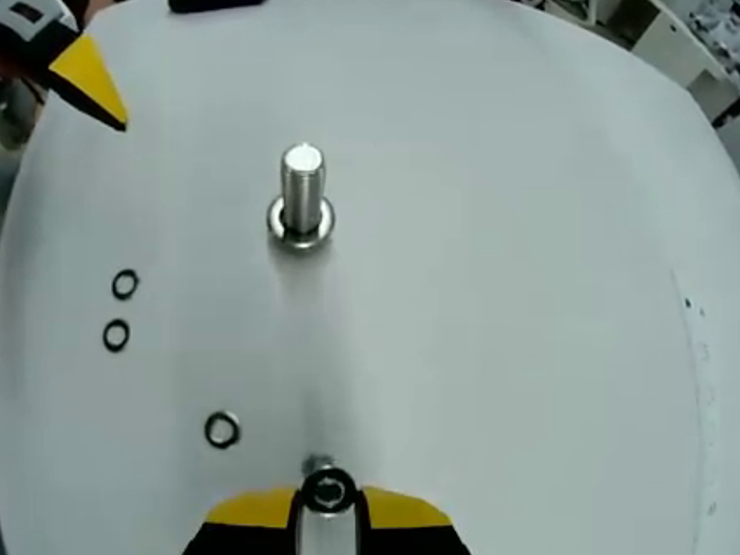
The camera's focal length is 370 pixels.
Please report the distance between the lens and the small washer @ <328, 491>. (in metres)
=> about 0.114 metres
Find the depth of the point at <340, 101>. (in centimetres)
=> about 25.1 centimetres
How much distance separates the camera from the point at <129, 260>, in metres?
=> about 0.181 metres
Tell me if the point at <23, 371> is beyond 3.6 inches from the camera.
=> yes
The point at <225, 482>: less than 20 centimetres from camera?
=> yes
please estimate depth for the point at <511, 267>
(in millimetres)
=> about 224 millimetres
